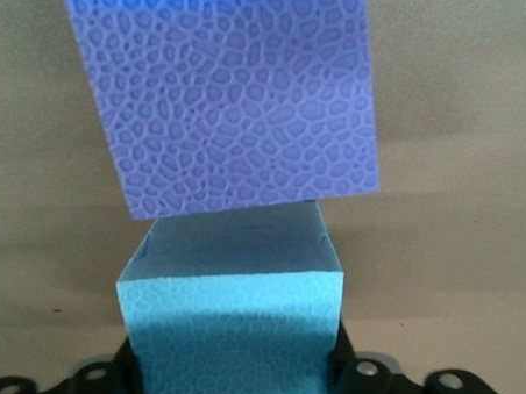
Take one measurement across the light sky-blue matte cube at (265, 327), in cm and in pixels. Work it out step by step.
True size ~ 5.6 cm
Edge pixels: (130, 344), (338, 319)
Size in pixels = sqrt((338 - 130)**2 + (344 - 319)**2) = 209 px
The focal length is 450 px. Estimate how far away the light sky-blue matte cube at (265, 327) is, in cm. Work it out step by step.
Depth = focal length * true size / size in pixels = 450 * 5.6 / 209 = 12.1 cm
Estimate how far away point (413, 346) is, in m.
0.200
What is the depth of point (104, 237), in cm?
18.1
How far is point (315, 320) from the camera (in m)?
0.120
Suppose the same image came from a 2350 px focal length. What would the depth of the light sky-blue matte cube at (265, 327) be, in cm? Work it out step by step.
Depth = focal length * true size / size in pixels = 2350 * 5.6 / 209 = 63.0 cm
